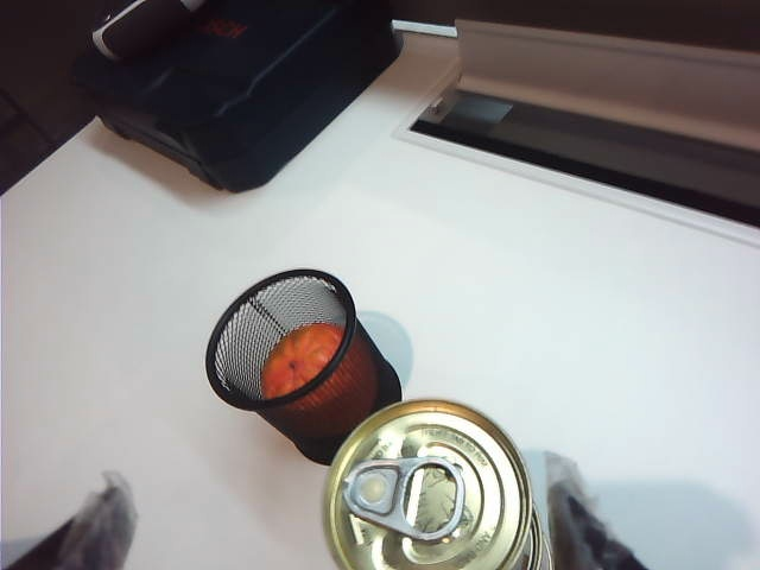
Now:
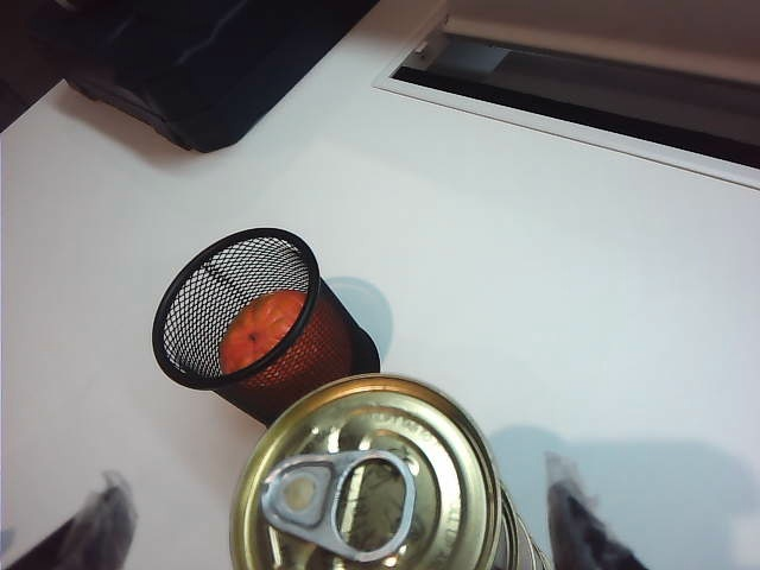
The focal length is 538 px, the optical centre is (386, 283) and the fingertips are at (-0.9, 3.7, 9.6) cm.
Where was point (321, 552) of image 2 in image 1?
[393, 533]
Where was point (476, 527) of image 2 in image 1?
[512, 516]
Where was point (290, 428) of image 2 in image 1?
[362, 439]
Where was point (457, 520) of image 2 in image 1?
[497, 511]
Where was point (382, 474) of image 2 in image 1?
[437, 476]
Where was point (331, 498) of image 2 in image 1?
[399, 492]
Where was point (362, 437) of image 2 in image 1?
[420, 447]
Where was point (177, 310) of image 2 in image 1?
[226, 340]
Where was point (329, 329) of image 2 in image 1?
[360, 359]
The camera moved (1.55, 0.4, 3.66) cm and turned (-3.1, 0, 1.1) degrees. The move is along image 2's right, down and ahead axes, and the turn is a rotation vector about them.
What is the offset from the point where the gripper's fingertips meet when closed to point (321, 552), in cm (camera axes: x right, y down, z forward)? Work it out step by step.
Match in image 1: (393, 533)
Lens distortion: small
With the camera's turn undone = (393, 533) rotated by (3.1, 0, -1.1) degrees = (397, 498)
Disparity in x = 397 - 321 = 76 px
Pixels from centre = 397 - 386 = 11 px
Depth = (focal length · move right - pixels from centre · move ahead) / disparity = (538 · 1.55 - 11 · 3.66) / 76 = (833.9 - 40.26) / 76 = 793.64 / 76 = 10.4 cm
Right of the camera = (x - centre x) · depth / focal length = (321 - 386) · 10.4 / 538 = -1.3 cm
Down from the camera = (y - centre y) · depth / focal length = (552 - 283) · 10.4 / 538 = 5.2 cm
From the fingertips = (right, down, depth) - fingertips = (-1.3, 5.2, 10.4) - (-0.9, 3.7, 9.6) = (-0.4, 1.5, 0.8) cm
If I closed now, would that point be between the fingertips? maybe
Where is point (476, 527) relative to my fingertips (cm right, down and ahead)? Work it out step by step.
Match in image 1: (512, 516)
Lens distortion: small
With the camera's turn undone = (512, 516) rotated by (3.1, 0, -1.1) degrees = (513, 480)
Disparity in y = 480 - 527 = -47 px
Pixels from centre = 480 - 283 = 197 px
Depth = (focal length · move down - pixels from centre · move ahead) / disparity = (538 · 0.4 - 197 · 3.66) / (-47) = (215.2 - 721.02) / (-47) = -505.82 / (-47) = 10.8 cm
Right of the camera = (x - centre x) · depth / focal length = (476 - 386) · 10.8 / 538 = 1.8 cm
Down from the camera = (y - centre y) · depth / focal length = (527 - 283) · 10.8 / 538 = 4.9 cm
From the fingertips = (right, down, depth) - fingertips = (1.8, 4.9, 10.8) - (-0.9, 3.7, 9.6) = (2.7, 1.2, 1.2) cm
If I closed now, would that point be between the fingertips? maybe
